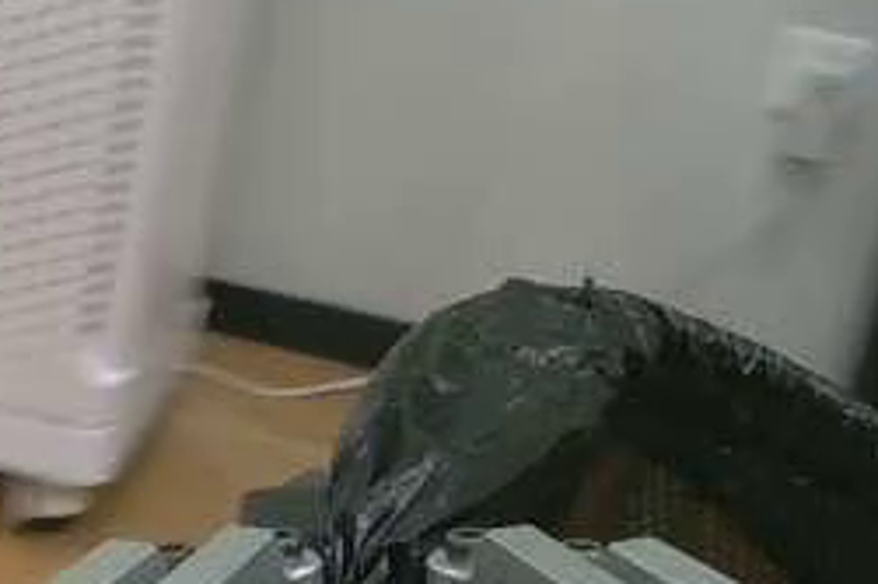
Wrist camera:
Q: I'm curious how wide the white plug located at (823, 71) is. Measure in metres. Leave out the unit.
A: 0.089
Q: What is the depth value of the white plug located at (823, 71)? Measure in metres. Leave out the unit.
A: 1.317
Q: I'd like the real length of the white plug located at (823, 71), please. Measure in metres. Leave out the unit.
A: 0.125
